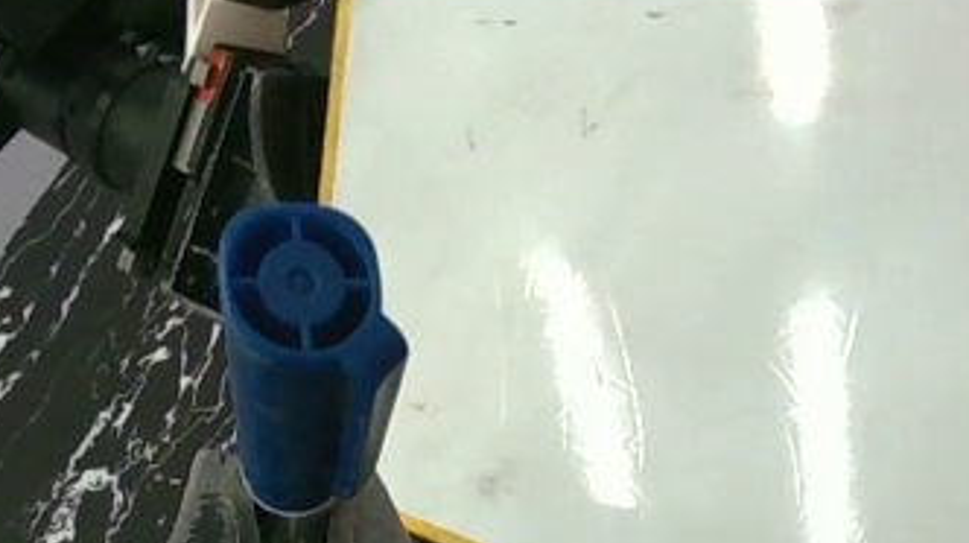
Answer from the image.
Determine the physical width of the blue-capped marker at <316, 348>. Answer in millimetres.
16 mm.

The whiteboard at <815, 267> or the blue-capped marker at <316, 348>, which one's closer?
The blue-capped marker.

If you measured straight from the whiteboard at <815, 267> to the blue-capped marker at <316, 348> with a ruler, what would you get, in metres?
0.264 m.

